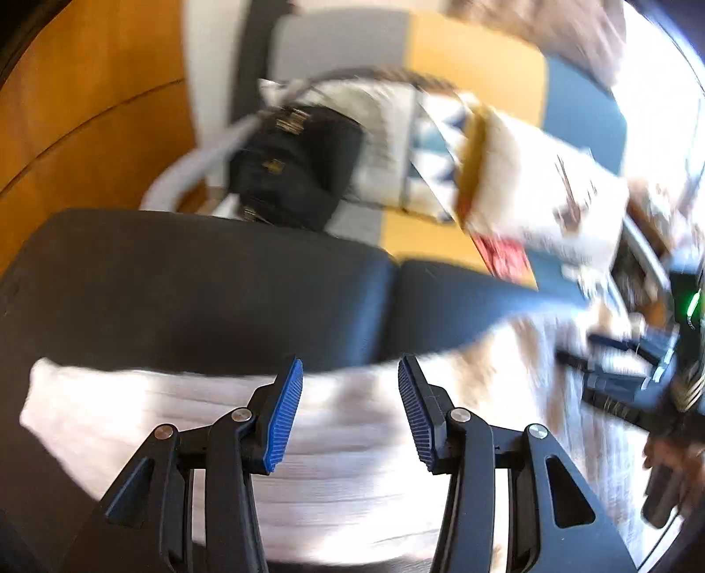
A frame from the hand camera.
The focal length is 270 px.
Ranking pixel <539, 236> and the sweater near <344, 463> by distance from the camera, which comes out farther?

Pixel <539, 236>.

Depth reading at pixel <236, 378>? Round it. Write numbers in words.

Six inches.

Give the 3D distance separating pixel <539, 236> and pixel <368, 404>. Round it. Write numbers in words.

Twenty-five inches.

Distance of pixel <401, 117> from camera < 40 inches? (yes/no)

Yes.

Please tell me the depth of pixel <327, 492> as seen from the camera. Round it. Write numbers in words.

Four inches.

does pixel <368, 404> exceed 2 inches in distance from the camera
(yes/no)

Yes.

depth from camera for pixel <270, 156>
Round it. Write numbers in words.

Nineteen inches.

